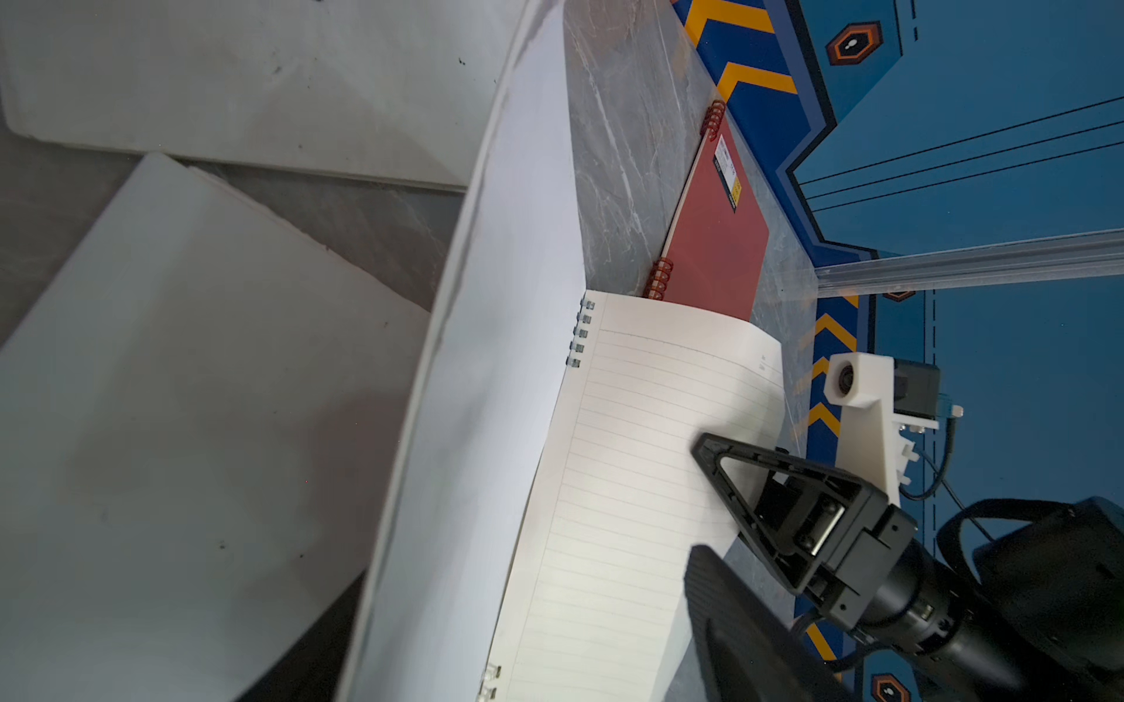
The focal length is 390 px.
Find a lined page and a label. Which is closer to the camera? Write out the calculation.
Lined page: at (673, 374), depth ≈ 24.8 cm
Label: at (723, 162), depth ≈ 42.0 cm
Compare the depths: 24.8 < 42.0
Closer to the camera: lined page
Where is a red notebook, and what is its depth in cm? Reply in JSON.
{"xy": [708, 267], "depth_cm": 39.4}
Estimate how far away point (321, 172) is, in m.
0.157
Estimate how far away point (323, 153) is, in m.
0.155
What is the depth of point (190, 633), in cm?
13.2
